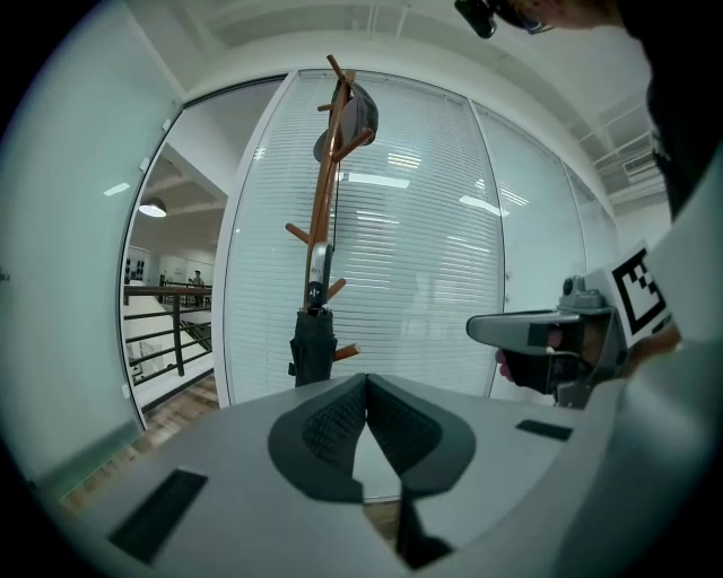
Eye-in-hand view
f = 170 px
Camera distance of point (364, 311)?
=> 56.1 cm
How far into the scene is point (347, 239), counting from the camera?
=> 56.3 cm
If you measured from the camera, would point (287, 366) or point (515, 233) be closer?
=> point (287, 366)
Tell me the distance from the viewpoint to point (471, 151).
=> 63.0 cm
